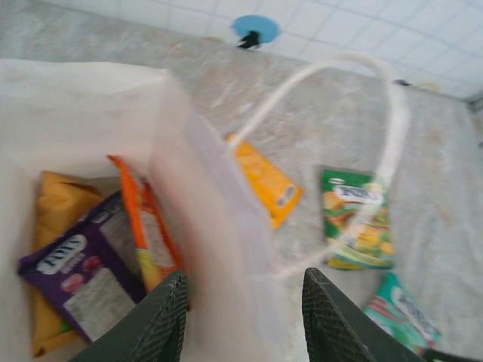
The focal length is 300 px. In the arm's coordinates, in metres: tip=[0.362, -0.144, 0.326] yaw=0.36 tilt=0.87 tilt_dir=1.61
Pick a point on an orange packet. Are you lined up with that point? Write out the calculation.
Orange packet: at (158, 256)
Where the gripper would land if lowered straight down: (156, 284)
Gap right in the image ≈ -0.011 m
Gap up in the image ≈ 0.025 m
Image right, in the arm's axes = (cos(yaw), sin(yaw)) = (cos(0.36), sin(0.36)) = (0.936, 0.352)
Image up, in the arm's axes = (-sin(yaw), cos(yaw)) = (-0.352, 0.936)
Move = gap right · image right + gap up · image up = -0.011 · (0.936, 0.352) + 0.025 · (-0.352, 0.936) = (-0.019, 0.020) m
New position = tip + move = (0.362, -0.144) + (-0.019, 0.020) = (0.343, -0.124) m
Distance to move = √((-0.019)² + 0.020²) = 0.028 m
Lined up (within 0.02 m)? 0.028 ≥ 0.02, so no
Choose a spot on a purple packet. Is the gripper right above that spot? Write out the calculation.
Purple packet: at (79, 271)
Where the gripper would land if lowered straight down: (156, 284)
Gap right in the image ≈ -0.076 m
Gap up in the image ≈ 0.011 m
Image right, in the arm's axes = (cos(yaw), sin(yaw)) = (cos(0.36), sin(0.36)) = (0.936, 0.352)
Image up, in the arm's axes = (-sin(yaw), cos(yaw)) = (-0.352, 0.936)
Move = gap right · image right + gap up · image up = -0.076 · (0.936, 0.352) + 0.011 · (-0.352, 0.936) = (-0.075, -0.016) m
New position = tip + move = (0.362, -0.144) + (-0.075, -0.016) = (0.287, -0.160) m
Distance to move = √((-0.075)² + (-0.016)²) = 0.077 m
Lined up (within 0.02 m)? 0.077 ≥ 0.02, so no
